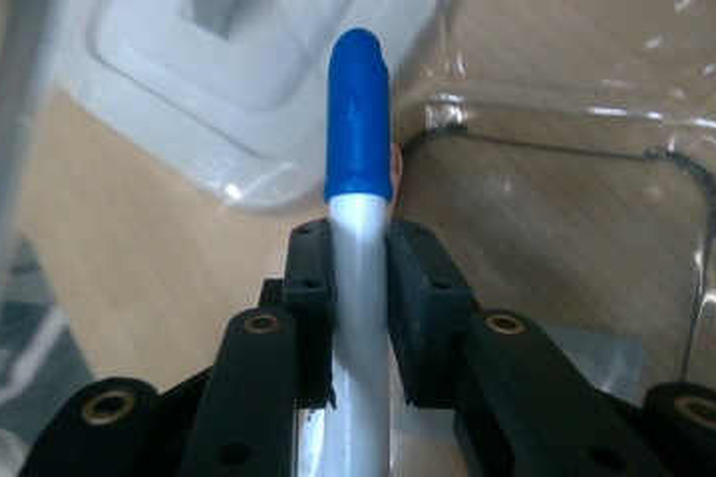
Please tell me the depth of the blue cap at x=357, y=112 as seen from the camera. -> 111 millimetres
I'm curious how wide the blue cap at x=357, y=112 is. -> 16 millimetres
